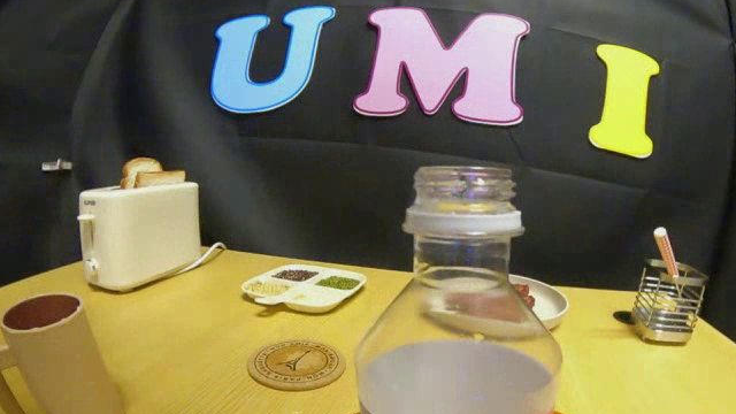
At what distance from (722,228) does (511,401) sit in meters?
0.882

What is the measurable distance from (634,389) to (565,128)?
1.897 feet

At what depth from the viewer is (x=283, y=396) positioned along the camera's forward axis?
0.248 meters

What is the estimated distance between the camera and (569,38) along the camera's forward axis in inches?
25.06

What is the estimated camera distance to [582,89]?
637mm

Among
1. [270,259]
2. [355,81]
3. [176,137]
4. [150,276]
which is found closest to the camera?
[150,276]

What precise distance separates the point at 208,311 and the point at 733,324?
37.74 inches

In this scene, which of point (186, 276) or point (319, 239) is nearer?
point (186, 276)

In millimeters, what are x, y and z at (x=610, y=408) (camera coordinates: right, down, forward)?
(186, 183, 212)

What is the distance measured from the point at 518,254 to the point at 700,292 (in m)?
0.392

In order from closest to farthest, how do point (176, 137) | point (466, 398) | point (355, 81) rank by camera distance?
1. point (466, 398)
2. point (355, 81)
3. point (176, 137)

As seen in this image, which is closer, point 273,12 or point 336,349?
point 336,349

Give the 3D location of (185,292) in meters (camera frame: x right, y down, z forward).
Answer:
(-0.283, 0.132, 0.511)

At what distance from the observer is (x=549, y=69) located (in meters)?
0.653

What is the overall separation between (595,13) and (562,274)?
2.210ft

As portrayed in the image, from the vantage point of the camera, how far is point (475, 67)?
69.0cm

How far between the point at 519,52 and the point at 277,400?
76.8cm

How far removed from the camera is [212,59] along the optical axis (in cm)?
84.1

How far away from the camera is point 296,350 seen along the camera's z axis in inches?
12.43

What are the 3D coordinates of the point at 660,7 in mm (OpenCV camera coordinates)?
(623, -598, 569)

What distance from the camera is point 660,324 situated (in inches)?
12.38

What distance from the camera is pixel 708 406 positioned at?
0.176 meters

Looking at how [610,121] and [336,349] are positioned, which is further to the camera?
[610,121]
